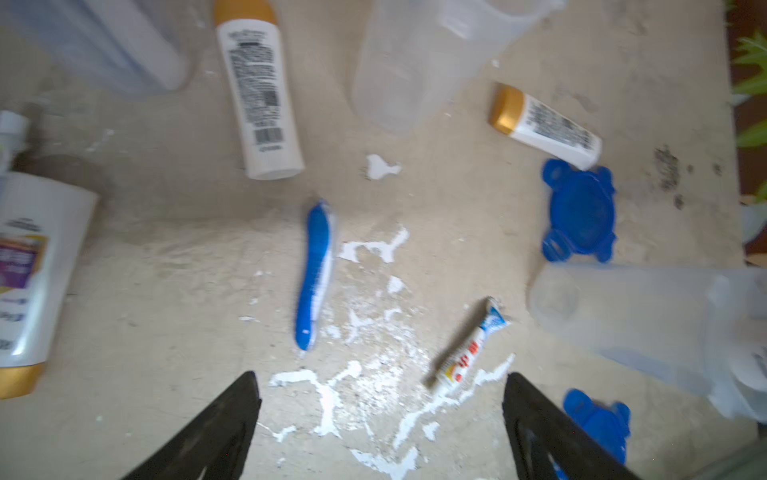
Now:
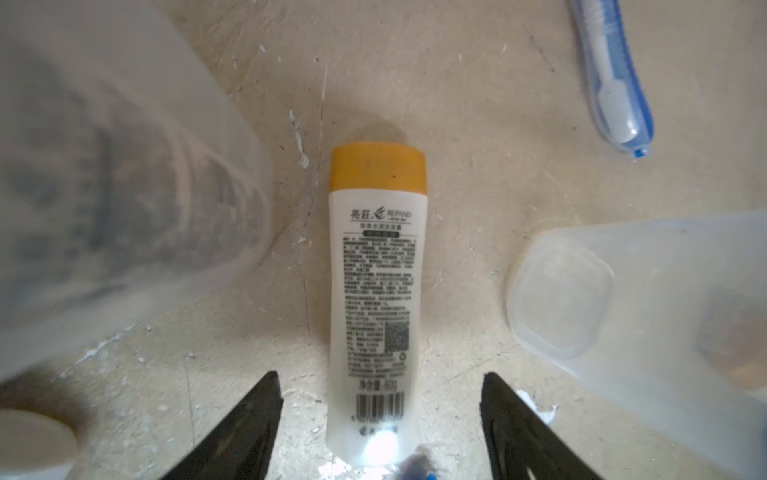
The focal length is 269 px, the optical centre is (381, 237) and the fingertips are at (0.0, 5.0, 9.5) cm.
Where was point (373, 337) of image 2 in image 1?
[256, 98]
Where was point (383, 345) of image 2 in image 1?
[262, 102]
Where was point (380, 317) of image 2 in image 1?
[257, 88]
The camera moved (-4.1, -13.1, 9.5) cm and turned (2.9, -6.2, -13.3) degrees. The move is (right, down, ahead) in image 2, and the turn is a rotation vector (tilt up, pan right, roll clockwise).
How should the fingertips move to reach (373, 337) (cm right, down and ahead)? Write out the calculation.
Match in image 1: (256, 98)
Lens distortion: small, but non-square pixels can throw off triangulation
Depth by eye: about 10.3 cm
Right of the camera: about -0.3 cm
Down from the camera: about 3.6 cm
Offset = (right, down, depth) - fingertips = (-0.3, 3.6, 10.3) - (0.0, 5.0, 9.5) = (-0.3, -1.4, 0.8) cm
Would the fingertips close on that exact spot? maybe
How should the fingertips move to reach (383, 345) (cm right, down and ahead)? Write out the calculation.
Match in image 1: (262, 102)
Lens distortion: small, but non-square pixels can throw off triangulation
Depth by eye: about 10.3 cm
Right of the camera: about 0.1 cm
Down from the camera: about 3.9 cm
Offset = (right, down, depth) - fingertips = (0.1, 3.9, 10.3) - (0.0, 5.0, 9.5) = (0.1, -1.1, 0.8) cm
Would the fingertips close on that exact spot? maybe
